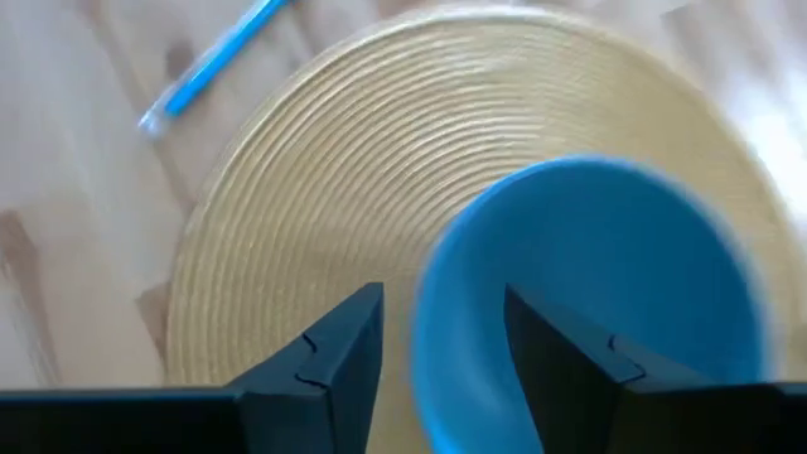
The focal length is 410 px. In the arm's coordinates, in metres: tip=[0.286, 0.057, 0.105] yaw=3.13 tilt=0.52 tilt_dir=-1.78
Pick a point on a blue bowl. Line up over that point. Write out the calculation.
Blue bowl: at (581, 231)
Going straight down, the gripper lands at: (421, 294)
Error right in the picture ≈ 0.081 m
Error up in the picture ≈ 0.030 m
Picture right, in the arm's axes = (cos(yaw), sin(yaw)) = (cos(3.13), sin(3.13)) = (-1.000, 0.012)
Picture up, in the arm's axes = (-sin(yaw), cos(yaw)) = (-0.012, -1.000)
Move = error right × picture right + error up × picture up = 0.081 × (-1.000, 0.012) + 0.030 × (-0.012, -1.000) = (-0.081, -0.029) m
New position = tip + move = (0.286, 0.057) + (-0.081, -0.029) = (0.205, 0.028) m
Length of the move = √((-0.081)² + (-0.029)²) = 0.086 m
Lined up before moving (within 0.02 m)? 0.086 ≥ 0.02, so no
